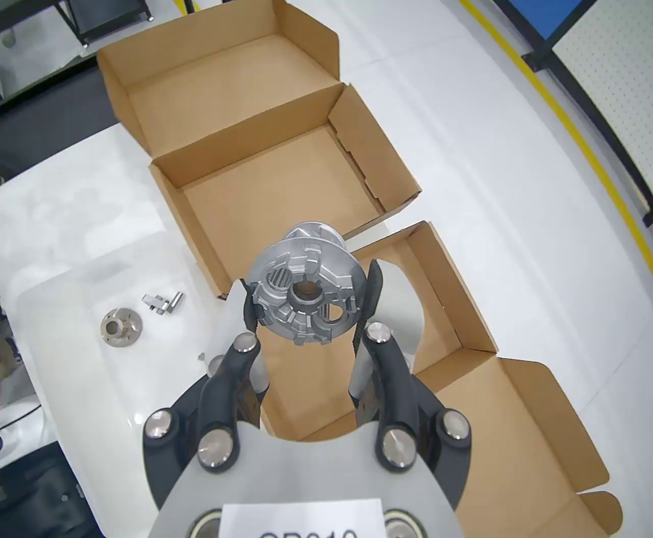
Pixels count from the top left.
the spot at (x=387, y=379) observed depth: 72 millimetres
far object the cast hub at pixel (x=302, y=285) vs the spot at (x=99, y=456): the spot at (x=99, y=456)
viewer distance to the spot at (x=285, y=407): 347 millimetres
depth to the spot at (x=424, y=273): 399 millimetres
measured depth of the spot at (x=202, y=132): 346 millimetres
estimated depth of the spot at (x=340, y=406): 353 millimetres
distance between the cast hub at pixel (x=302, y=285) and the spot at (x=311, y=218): 292 millimetres
